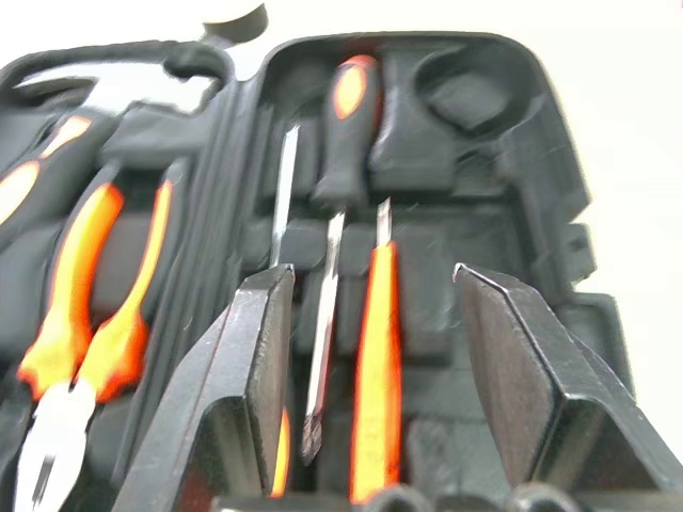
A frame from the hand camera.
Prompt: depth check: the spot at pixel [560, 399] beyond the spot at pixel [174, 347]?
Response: Nope

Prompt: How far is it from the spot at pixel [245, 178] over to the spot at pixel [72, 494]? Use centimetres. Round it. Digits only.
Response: 13

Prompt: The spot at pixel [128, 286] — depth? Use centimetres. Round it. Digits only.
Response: 17

